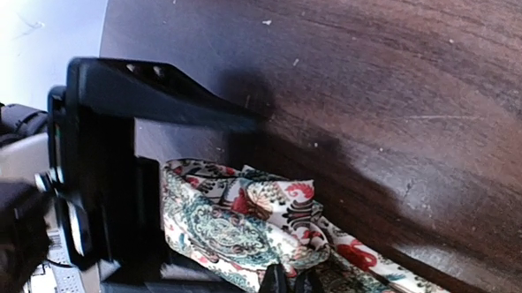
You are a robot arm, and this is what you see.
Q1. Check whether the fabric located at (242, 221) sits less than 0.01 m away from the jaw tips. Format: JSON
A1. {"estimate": false}

